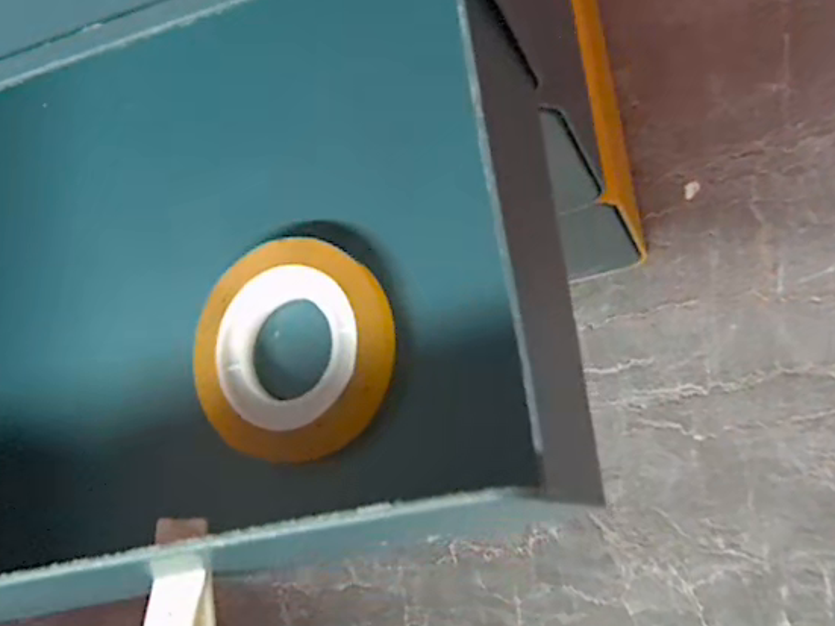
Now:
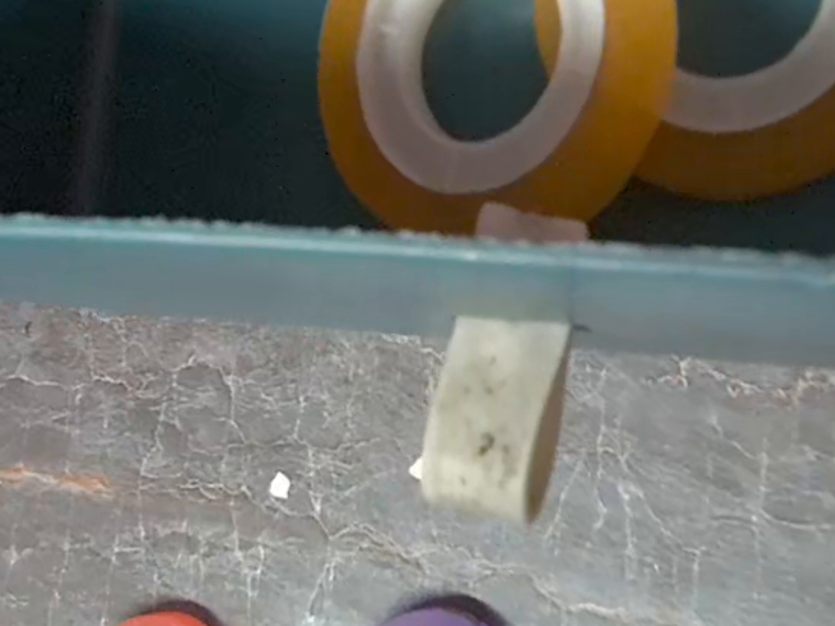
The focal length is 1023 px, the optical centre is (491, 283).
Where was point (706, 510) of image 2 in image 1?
out of view
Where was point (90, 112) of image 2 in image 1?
out of view
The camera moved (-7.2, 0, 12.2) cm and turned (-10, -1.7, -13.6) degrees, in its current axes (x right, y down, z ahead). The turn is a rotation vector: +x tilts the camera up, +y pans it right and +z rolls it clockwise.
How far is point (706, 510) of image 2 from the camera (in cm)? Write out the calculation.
Match in image 1: out of view, so can't triangulate
Estimated depth: about 28.4 cm
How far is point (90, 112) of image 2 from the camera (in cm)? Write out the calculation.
Match in image 1: out of view, so can't triangulate
Estimated depth: about 17.2 cm
